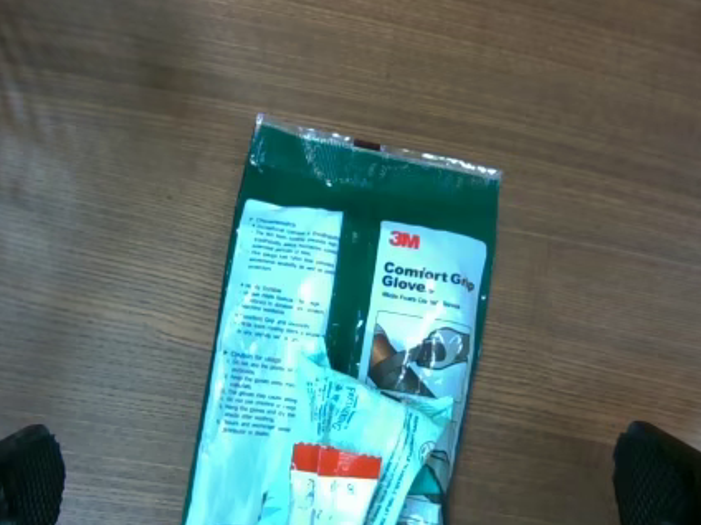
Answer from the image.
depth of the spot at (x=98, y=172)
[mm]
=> It's 275 millimetres away.
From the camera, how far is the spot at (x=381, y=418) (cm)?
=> The spot at (x=381, y=418) sits about 22.3 centimetres away.
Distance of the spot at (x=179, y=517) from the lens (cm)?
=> The depth is 25.2 centimetres.
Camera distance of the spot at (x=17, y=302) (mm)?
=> Estimated at 258 millimetres.
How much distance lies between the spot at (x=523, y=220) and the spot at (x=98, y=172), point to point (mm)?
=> About 232 millimetres.
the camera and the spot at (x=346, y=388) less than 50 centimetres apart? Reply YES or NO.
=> YES.
